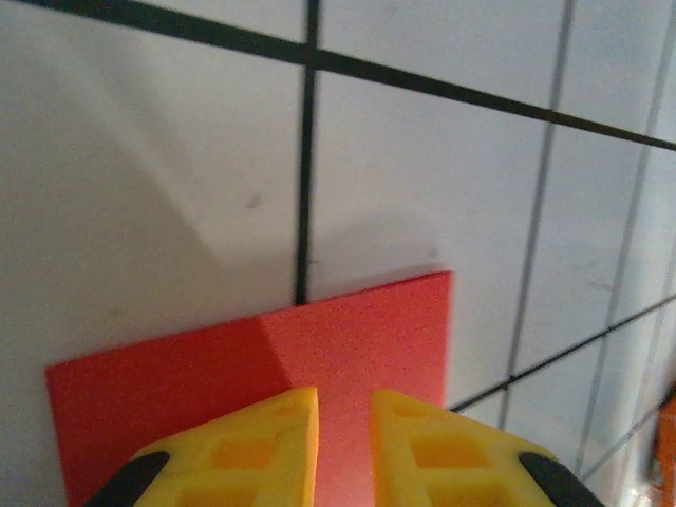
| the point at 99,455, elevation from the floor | 0.0 cm |
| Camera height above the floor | 7.3 cm |
